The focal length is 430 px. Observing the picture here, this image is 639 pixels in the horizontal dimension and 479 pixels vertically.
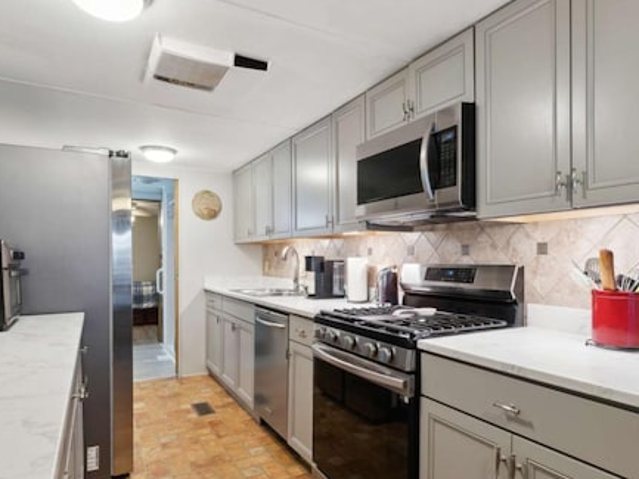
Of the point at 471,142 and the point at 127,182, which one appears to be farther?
the point at 127,182

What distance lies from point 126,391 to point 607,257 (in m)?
2.39

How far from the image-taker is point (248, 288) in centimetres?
471

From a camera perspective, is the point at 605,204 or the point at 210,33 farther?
the point at 210,33

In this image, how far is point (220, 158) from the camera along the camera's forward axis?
4170 millimetres

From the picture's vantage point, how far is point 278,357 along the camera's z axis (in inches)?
104

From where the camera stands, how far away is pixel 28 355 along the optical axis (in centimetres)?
131

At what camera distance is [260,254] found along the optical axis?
490 cm

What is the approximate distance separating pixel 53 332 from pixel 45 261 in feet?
2.23

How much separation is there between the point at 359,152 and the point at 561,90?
3.61 feet

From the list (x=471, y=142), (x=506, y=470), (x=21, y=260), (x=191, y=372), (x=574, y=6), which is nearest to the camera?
(x=506, y=470)

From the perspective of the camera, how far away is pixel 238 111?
2870mm

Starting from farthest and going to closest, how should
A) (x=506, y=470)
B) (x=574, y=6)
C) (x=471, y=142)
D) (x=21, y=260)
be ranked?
(x=21, y=260) > (x=471, y=142) > (x=574, y=6) > (x=506, y=470)

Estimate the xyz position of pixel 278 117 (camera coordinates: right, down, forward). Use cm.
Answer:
(-27, -81, 295)

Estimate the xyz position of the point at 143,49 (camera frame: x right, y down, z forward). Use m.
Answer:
(-0.80, -0.87, 2.08)

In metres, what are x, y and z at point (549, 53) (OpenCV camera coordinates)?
(0.78, -0.63, 1.45)

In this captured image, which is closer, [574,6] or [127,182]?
[574,6]

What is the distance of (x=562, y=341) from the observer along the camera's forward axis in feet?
4.79

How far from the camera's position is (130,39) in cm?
198

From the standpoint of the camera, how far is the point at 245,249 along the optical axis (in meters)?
4.85

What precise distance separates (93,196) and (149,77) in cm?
69

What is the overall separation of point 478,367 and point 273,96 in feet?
6.44

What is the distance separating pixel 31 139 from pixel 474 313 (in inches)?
141
